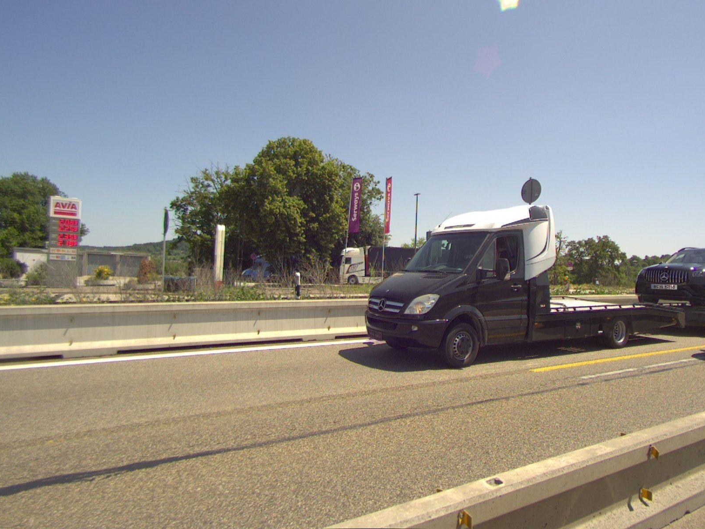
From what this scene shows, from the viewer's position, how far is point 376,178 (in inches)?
2041

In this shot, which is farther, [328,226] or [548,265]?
[328,226]

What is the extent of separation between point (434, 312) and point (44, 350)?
239 inches

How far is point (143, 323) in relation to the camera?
7.65 meters

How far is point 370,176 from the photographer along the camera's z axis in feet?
168

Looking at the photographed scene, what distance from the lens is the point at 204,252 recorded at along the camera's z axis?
48.9 meters

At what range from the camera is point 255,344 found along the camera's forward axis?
8248mm

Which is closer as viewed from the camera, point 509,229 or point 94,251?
point 509,229

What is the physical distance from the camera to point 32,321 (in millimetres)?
6941

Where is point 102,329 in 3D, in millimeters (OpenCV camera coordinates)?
(-4118, 1031, 7387)

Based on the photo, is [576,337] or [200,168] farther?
[200,168]

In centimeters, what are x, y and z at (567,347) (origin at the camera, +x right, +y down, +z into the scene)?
(431, 159, 847)

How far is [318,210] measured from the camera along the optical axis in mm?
32382

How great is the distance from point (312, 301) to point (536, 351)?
448 cm

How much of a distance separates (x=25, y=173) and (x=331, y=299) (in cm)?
5667

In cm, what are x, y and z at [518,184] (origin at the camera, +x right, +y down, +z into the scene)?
(547, -252, 1402)

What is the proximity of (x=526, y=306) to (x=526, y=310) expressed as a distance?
0.08 meters

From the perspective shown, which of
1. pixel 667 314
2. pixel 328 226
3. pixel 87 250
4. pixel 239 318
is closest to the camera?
pixel 239 318

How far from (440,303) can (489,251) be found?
2523 mm

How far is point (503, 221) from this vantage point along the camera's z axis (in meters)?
7.48

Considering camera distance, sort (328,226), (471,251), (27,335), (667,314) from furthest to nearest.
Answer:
(328,226) > (667,314) > (471,251) > (27,335)

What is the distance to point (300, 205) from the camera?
31.1m

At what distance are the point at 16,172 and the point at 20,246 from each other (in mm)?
11347
